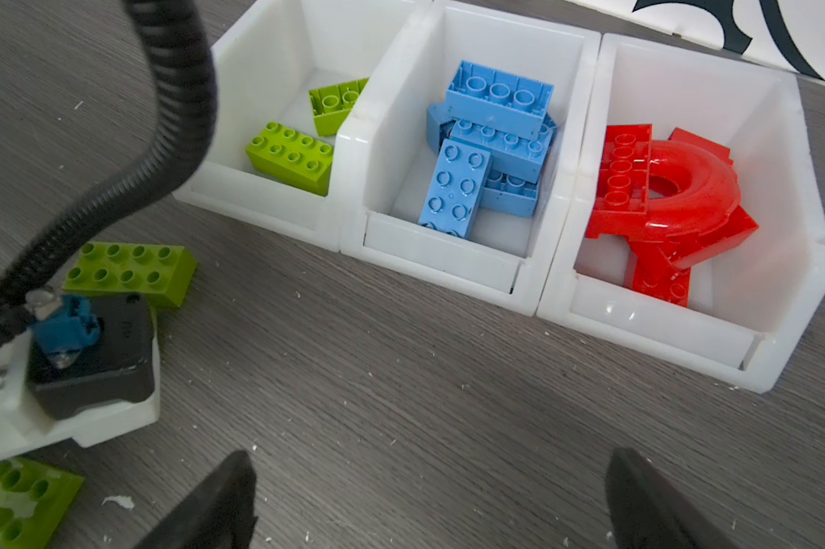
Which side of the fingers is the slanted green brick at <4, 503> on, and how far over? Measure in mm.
left by 206 mm
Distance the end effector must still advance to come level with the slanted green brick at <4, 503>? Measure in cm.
~6.5 cm
